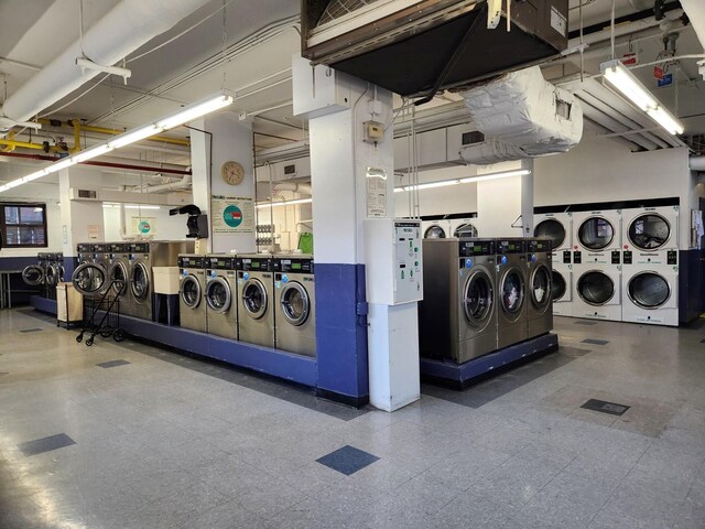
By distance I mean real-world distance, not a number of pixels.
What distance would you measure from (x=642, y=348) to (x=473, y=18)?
5.44 metres

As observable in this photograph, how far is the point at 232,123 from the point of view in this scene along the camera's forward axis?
24.0ft

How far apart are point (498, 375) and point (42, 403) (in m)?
4.64

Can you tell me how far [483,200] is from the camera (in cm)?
770

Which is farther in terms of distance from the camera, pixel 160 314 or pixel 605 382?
pixel 160 314

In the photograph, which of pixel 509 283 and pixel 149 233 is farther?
pixel 149 233

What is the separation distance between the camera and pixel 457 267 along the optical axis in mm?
4762

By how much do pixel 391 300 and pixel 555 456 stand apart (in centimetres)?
166

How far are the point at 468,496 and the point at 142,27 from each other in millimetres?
3865

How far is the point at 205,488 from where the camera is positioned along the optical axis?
2.79 m

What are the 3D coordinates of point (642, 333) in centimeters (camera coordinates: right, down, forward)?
(460, 109, 732)

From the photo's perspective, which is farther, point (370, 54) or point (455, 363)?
point (455, 363)

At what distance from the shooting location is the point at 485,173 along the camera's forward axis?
7309 millimetres

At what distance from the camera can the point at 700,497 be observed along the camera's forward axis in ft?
8.59

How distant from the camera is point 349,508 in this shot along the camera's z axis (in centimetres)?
257

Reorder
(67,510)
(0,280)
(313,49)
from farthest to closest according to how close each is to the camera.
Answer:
1. (0,280)
2. (313,49)
3. (67,510)

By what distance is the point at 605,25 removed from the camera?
15.1 feet

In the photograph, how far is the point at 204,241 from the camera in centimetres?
692

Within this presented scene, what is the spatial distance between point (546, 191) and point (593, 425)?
6583mm

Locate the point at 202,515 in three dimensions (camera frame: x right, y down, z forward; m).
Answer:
(-0.82, 1.37, 2.52)

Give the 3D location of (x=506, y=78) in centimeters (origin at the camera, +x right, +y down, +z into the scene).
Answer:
(128, -154, 385)

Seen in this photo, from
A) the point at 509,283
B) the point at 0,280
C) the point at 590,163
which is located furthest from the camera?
the point at 0,280

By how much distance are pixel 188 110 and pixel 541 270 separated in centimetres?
480
